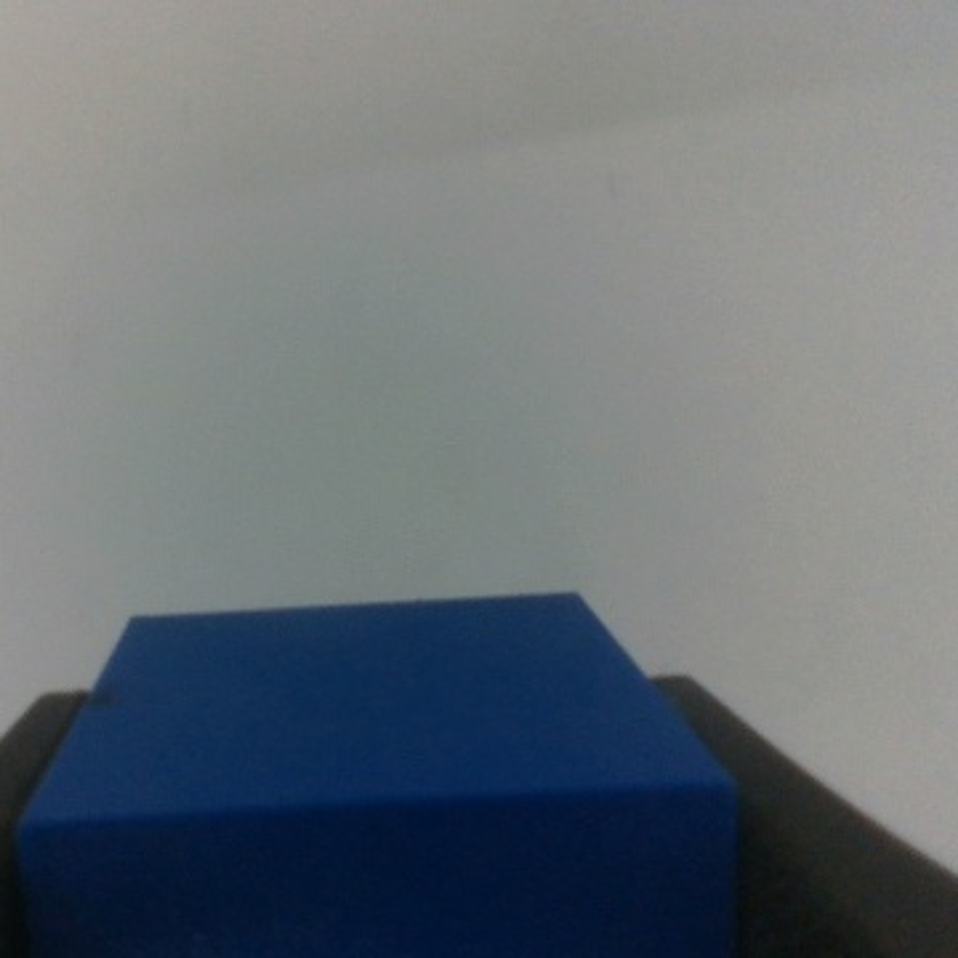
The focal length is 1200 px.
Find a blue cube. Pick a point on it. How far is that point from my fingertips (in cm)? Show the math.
Where the fingertips would meet: at (376, 794), depth ~ 11.9 cm
Blue cube: at (357, 781), depth ~ 10.2 cm
Forward = object depth - fingertip depth = 10.2 - 11.9 = -1.7 cm
Right of the fingertips ~ -0.2 cm
Down from the fingertips ~ -0.6 cm
Straight-line distance = sqrt(forward**2 + right**2 + down**2) = sqrt((-1.7)**2 + (-0.2)**2 + (-0.6)**2) = 1.8 cm
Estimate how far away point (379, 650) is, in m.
0.137
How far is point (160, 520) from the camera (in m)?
0.221
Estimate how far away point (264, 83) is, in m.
0.220
